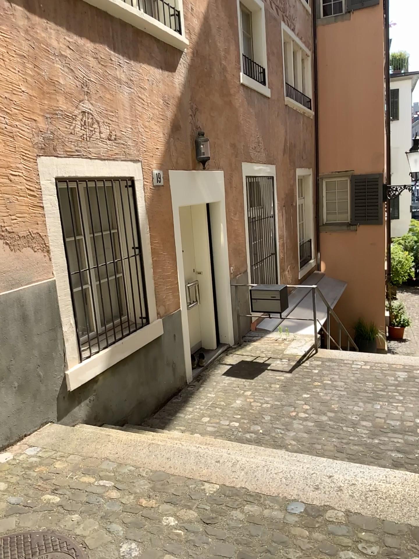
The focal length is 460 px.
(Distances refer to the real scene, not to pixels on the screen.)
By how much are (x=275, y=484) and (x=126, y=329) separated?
2.46 m

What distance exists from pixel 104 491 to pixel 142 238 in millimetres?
2650

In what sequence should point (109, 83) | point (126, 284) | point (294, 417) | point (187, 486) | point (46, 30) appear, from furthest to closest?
1. point (126, 284)
2. point (294, 417)
3. point (109, 83)
4. point (46, 30)
5. point (187, 486)

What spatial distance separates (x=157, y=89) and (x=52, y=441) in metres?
3.46

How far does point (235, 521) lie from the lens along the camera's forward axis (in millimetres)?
2166

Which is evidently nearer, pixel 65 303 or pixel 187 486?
pixel 187 486

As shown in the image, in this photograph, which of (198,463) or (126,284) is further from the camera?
(126,284)

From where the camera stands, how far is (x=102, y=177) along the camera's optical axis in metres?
4.13

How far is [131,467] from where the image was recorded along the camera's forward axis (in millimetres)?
2691

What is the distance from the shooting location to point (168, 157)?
16.0 ft

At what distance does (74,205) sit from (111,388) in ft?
5.25

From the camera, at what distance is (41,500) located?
2430 mm

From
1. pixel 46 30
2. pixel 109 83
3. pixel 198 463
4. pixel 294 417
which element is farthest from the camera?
pixel 294 417

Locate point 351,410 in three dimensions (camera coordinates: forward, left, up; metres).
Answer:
(4.45, -1.35, -1.27)

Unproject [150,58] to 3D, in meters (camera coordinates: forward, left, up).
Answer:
(4.58, 0.59, 2.16)

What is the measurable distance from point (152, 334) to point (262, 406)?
131 cm

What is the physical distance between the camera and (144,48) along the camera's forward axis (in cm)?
448

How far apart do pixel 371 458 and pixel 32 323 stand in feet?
9.07

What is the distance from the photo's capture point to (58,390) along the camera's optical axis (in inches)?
136

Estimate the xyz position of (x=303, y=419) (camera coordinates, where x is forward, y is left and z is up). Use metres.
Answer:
(4.32, -0.87, -1.32)

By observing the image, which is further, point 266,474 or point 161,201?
point 161,201

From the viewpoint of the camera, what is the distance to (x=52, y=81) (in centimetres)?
335

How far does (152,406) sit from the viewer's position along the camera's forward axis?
4.74 m
